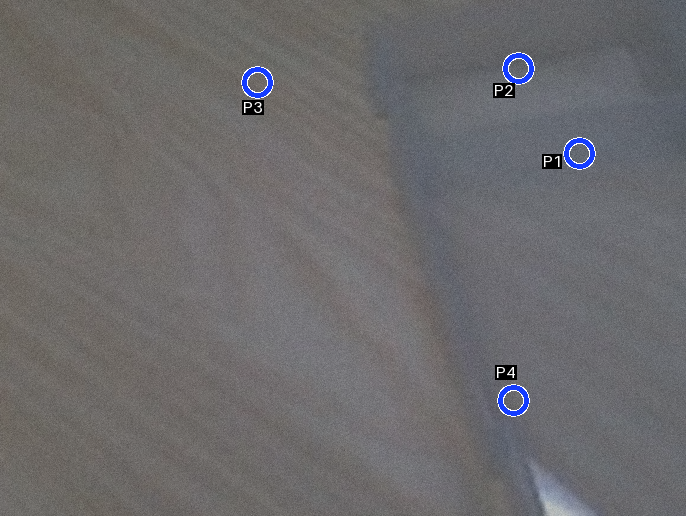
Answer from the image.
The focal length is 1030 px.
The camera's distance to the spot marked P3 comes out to 277mm.
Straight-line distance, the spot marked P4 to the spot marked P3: 114mm.
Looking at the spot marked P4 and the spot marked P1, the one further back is the spot marked P1.
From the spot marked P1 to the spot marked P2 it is 34mm.
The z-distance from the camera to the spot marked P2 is 278mm.
